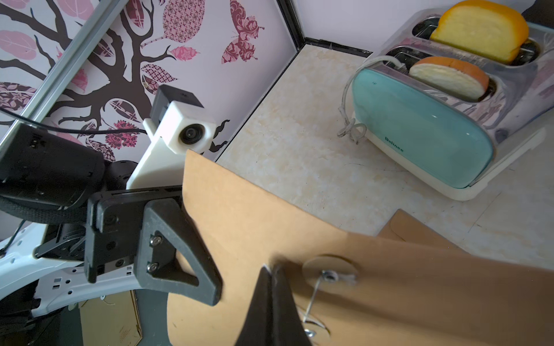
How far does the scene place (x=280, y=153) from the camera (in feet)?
1.968

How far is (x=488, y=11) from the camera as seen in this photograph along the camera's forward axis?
24.7cm

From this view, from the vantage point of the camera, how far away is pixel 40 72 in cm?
41.5

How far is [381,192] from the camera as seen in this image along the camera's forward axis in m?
0.429

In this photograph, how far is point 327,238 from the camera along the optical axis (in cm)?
8.2

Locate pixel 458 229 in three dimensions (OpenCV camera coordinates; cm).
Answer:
(33.9, 10.7, 34.8)

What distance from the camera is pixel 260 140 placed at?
0.663 metres

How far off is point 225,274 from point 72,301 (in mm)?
435

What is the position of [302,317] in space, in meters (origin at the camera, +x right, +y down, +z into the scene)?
(0.016, 0.071, 0.097)

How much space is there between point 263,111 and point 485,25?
546 mm

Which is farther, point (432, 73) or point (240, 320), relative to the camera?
point (432, 73)

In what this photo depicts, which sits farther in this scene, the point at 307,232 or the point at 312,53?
the point at 312,53

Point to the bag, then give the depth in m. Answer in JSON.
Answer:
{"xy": [254, 215], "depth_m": 0.102}

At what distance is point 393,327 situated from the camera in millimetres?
81

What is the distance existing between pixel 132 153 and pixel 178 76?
0.266m

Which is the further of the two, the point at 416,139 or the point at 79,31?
the point at 79,31

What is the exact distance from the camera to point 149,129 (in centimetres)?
15.2

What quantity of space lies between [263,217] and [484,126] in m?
0.307
